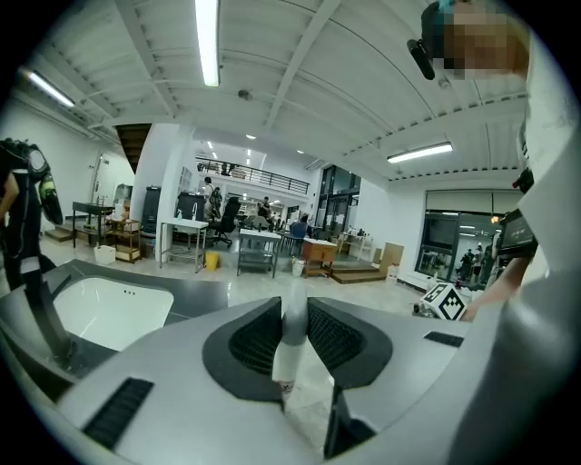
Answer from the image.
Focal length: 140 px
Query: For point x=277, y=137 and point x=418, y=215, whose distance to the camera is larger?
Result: Point x=418, y=215
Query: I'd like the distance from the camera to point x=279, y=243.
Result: 2.40 m
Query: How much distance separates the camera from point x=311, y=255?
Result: 2.67 m
